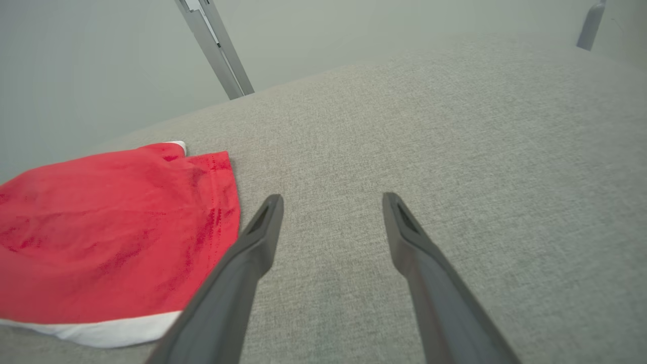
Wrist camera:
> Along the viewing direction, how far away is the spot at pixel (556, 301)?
10.8 cm
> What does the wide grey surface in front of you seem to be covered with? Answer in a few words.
Woven-looking grey fabric
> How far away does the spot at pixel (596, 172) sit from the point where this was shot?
14.4 cm
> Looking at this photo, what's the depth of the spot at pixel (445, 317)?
6.1 cm
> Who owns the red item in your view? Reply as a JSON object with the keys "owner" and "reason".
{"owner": null, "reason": "I can't tell who owns it from a photo."}
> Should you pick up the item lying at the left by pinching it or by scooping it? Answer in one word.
Pinching
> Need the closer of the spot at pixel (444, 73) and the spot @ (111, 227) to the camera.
the spot @ (111, 227)
